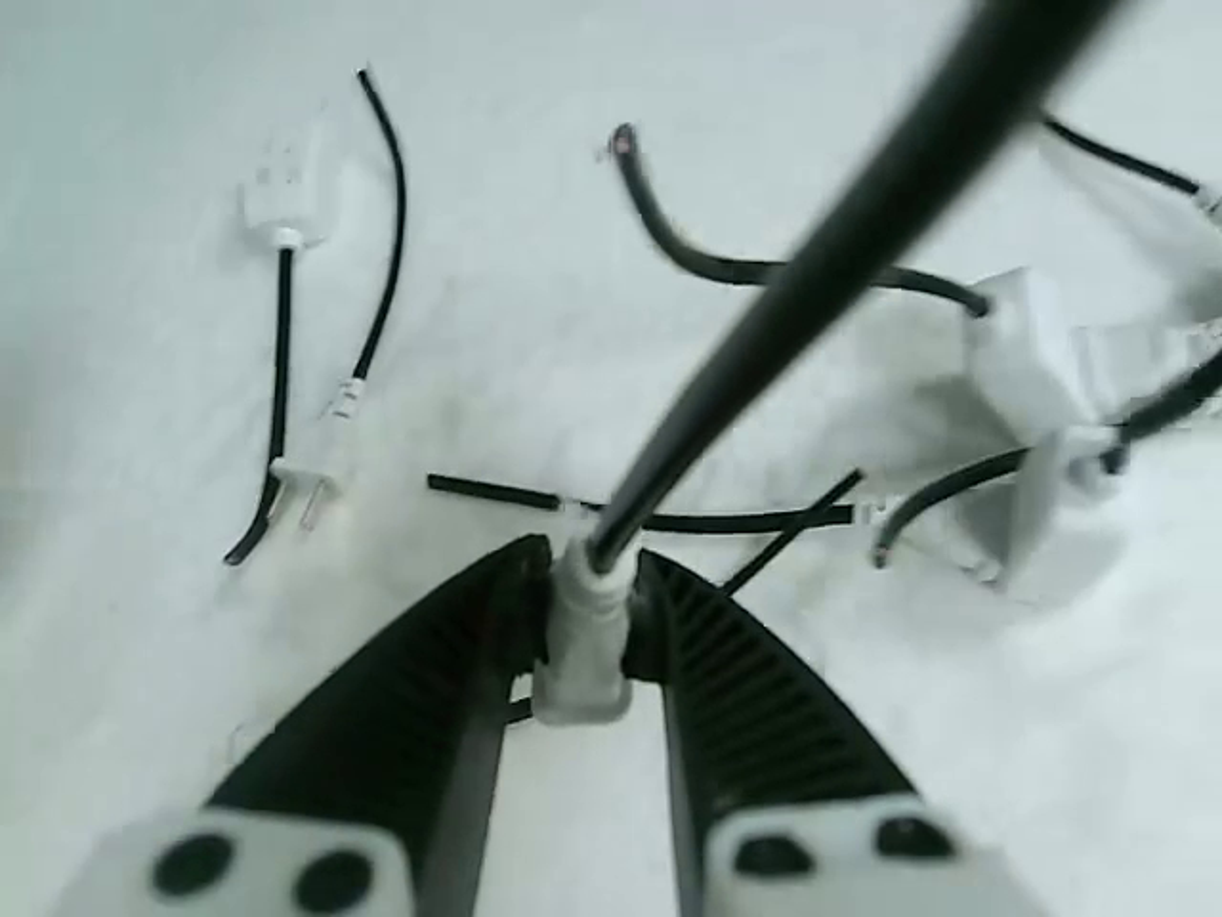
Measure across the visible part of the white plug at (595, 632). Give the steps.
Real span ≈ 1.2 cm
Opposite edges: (546, 629), (626, 634)
Apparent span = √((626 - 546)² + (634 - 629)²) = 80 px
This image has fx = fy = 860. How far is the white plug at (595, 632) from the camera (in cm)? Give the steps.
Depth = focal length · real span / apparent span = 860 · 1.2 / 80 = 12.9 cm
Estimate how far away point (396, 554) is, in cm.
26.5
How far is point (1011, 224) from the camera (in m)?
0.278
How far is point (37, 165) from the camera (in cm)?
38.0
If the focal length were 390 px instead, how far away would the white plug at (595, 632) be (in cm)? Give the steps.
Depth = focal length · real span / apparent span = 390 · 1.2 / 80 = 5.8 cm
